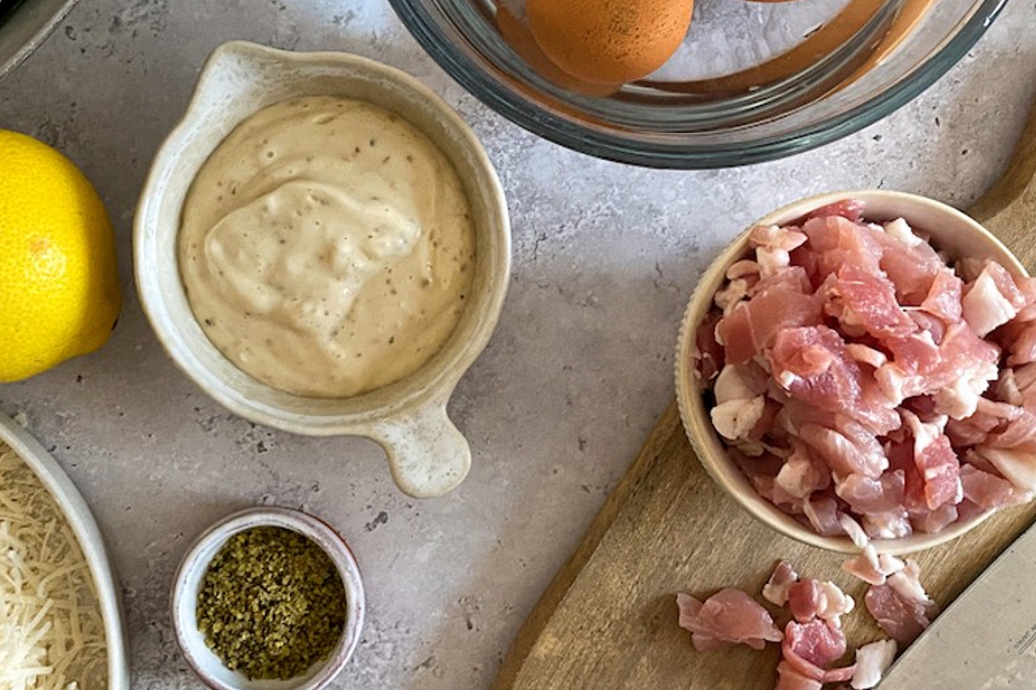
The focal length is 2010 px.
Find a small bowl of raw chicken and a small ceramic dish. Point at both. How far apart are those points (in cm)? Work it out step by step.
Small bowl of raw chicken: at (874, 375), depth ≈ 53.0 cm
Small ceramic dish: at (227, 383), depth ≈ 57.1 cm
Offset in the image plane ≈ 17.6 cm
Depth offset = 57.1 - 53.0 = 4.1 cm
Straight-line distance = √(offset in the image plane² + depth offset²) = √(17.6² + 4.1²) = 18.1 cm
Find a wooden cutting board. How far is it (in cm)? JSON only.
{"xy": [684, 536], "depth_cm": 60.2}
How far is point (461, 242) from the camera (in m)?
0.57
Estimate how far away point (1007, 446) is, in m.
0.54
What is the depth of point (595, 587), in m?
0.60
